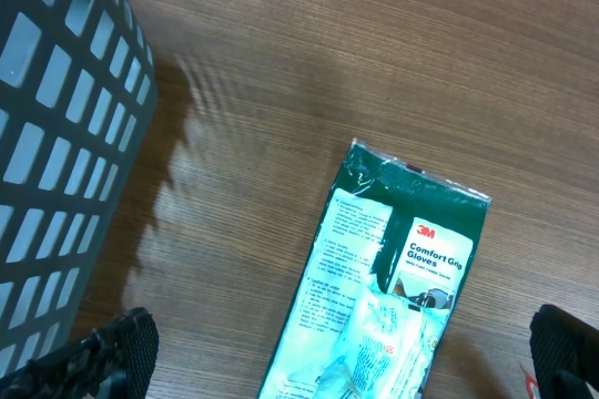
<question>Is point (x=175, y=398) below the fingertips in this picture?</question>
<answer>Yes.</answer>
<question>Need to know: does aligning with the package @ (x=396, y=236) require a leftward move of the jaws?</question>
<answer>No.</answer>
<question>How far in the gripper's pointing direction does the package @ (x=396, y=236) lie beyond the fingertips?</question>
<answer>0.185 metres.</answer>
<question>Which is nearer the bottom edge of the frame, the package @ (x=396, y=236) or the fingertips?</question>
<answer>The fingertips.</answer>
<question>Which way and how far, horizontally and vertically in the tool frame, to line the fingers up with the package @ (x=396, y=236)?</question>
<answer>Right 0.043 metres, down 0.087 metres.</answer>
